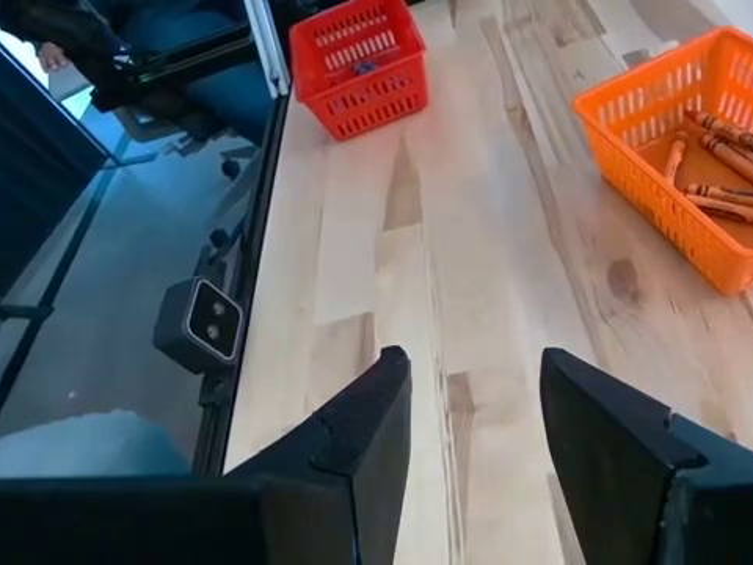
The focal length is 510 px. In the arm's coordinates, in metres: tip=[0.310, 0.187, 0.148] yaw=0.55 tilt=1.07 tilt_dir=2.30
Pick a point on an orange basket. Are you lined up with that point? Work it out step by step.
Orange basket: at (723, 76)
Spot straight below the gripper: (570, 537)
Offset right in the picture ≈ 0.144 m
Offset up in the picture ≈ 0.253 m
Picture right, in the arm's axes = (cos(yaw), sin(yaw)) = (cos(0.55), sin(0.55)) = (0.853, 0.523)
Picture up, in the arm's axes = (-sin(yaw), cos(yaw)) = (-0.523, 0.853)
Move = offset right × picture right + offset up × picture up = 0.144 × (0.853, 0.523) + 0.253 × (-0.523, 0.853) = (-0.009, 0.291) m
Target = tip + move = (0.310, 0.187) + (-0.009, 0.291) = (0.301, 0.478) m
Length of the move = √((-0.009)² + 0.291²) = 0.291 m
Lined up (within 0.02 m)? 0.291 ≥ 0.02, so no
